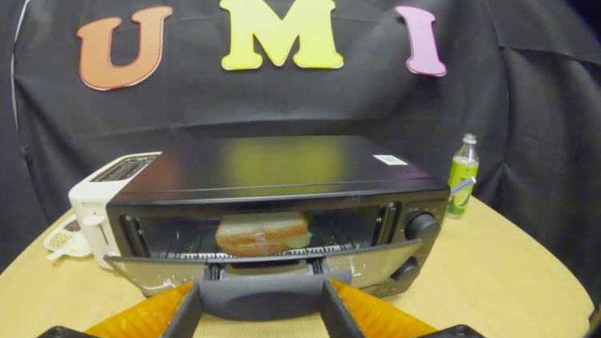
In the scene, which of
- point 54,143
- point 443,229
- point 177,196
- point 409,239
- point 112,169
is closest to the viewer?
point 177,196

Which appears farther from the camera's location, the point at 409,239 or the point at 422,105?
the point at 422,105

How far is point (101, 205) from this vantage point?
0.851ft

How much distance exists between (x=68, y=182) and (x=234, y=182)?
762mm

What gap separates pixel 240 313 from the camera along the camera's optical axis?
0.438 feet

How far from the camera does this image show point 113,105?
1.918ft

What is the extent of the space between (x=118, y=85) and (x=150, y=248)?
63.7 centimetres

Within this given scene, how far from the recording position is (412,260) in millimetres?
245

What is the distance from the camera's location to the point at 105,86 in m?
0.567

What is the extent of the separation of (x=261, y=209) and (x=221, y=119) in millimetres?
543

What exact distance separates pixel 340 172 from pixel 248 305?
0.158 meters

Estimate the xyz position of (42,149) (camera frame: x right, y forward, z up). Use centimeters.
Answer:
(-80.6, 52.6, 10.4)

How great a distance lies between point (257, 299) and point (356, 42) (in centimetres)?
81.8

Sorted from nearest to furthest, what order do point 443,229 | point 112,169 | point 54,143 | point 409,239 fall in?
point 409,239 < point 112,169 < point 443,229 < point 54,143

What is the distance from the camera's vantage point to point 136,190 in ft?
0.634

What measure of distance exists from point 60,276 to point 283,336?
0.375 m

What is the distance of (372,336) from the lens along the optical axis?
8.1 centimetres

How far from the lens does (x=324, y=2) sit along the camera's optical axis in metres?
0.682

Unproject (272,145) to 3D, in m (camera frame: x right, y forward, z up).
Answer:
(-0.036, 0.347, 0.037)

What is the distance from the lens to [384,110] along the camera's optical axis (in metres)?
0.748

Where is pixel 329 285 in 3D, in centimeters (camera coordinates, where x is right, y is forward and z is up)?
(1.8, 13.3, -7.4)

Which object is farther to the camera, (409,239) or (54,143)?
(54,143)
